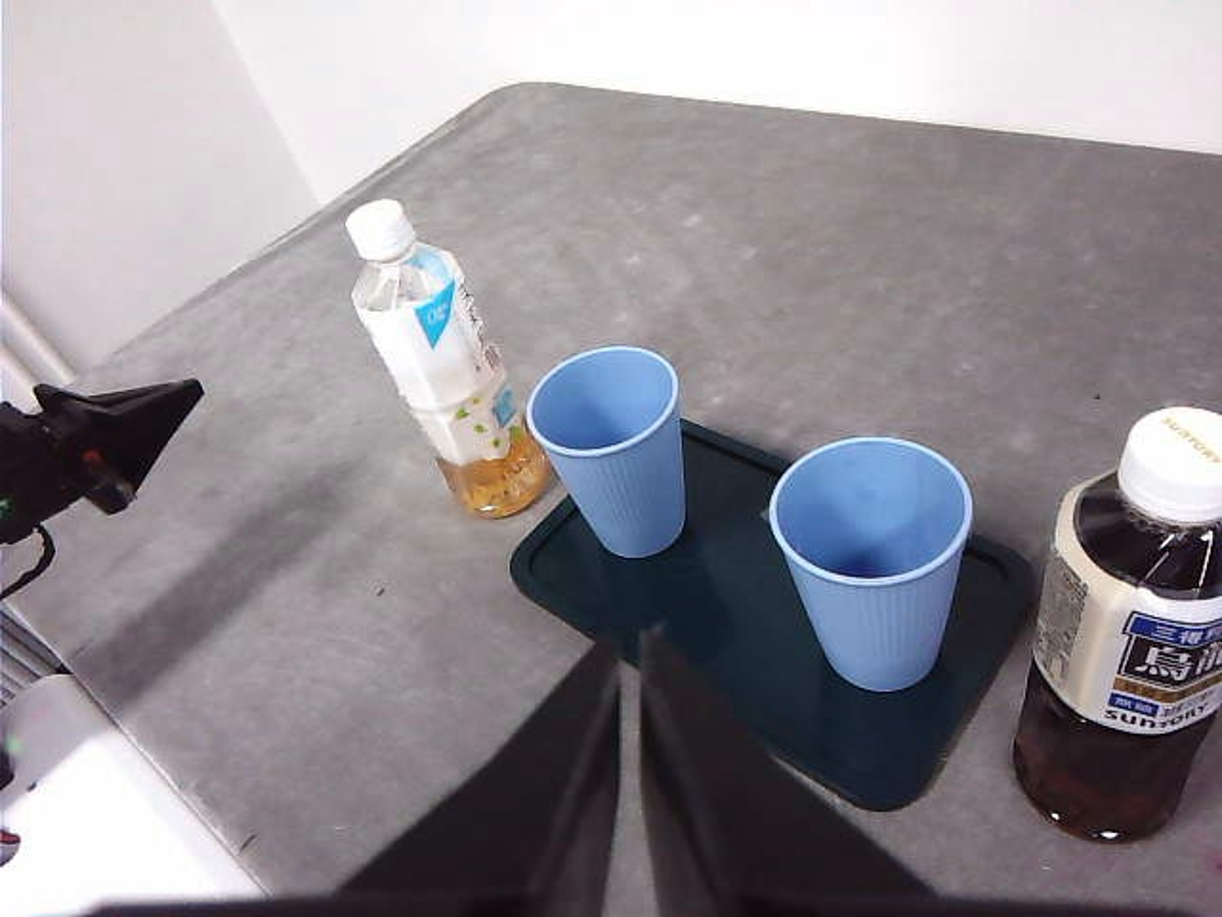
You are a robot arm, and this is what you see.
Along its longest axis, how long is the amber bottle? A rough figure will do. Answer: 210 mm
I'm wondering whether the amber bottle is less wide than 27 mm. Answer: no
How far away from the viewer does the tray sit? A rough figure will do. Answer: 470 mm
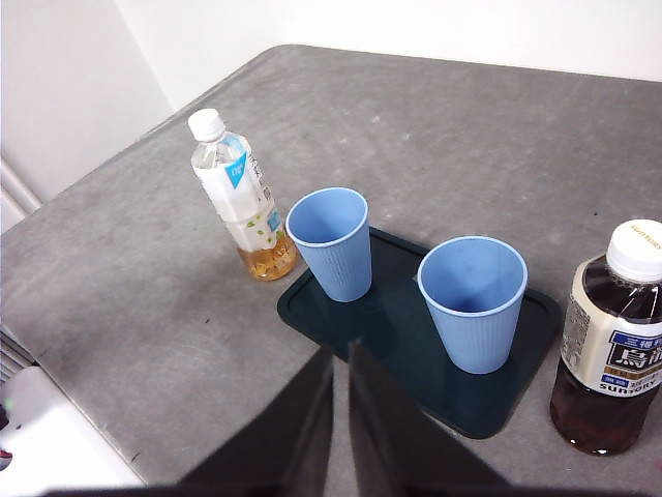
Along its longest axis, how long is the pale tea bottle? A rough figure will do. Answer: 209 mm
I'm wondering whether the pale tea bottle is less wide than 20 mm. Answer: no
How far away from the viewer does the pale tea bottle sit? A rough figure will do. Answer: 486 mm
